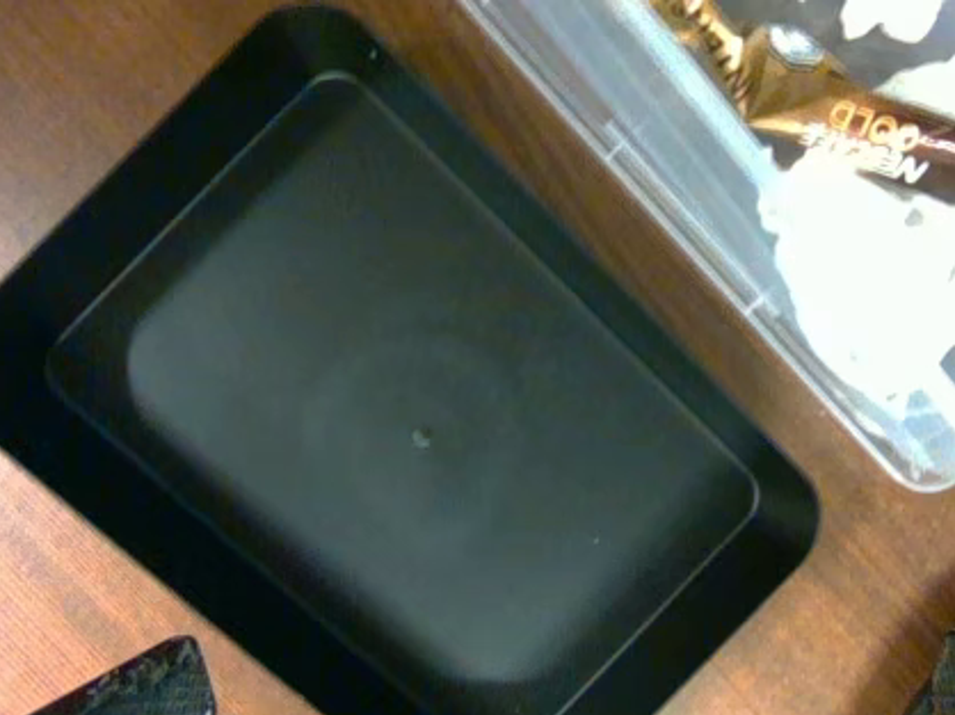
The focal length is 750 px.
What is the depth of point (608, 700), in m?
0.309
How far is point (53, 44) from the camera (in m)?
0.271
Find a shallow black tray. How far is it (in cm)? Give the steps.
Location: (309, 362)
Edges: (115, 172), (652, 709)
Apparent span = sqrt((652 - 115)^2 + (709 - 172)^2) = 759 px
Physical span: about 27.5 cm
Depth = focal length * physical span / apparent span = 750 * 27.5 / 759 = 27.2 cm
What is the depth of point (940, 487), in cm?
33.0
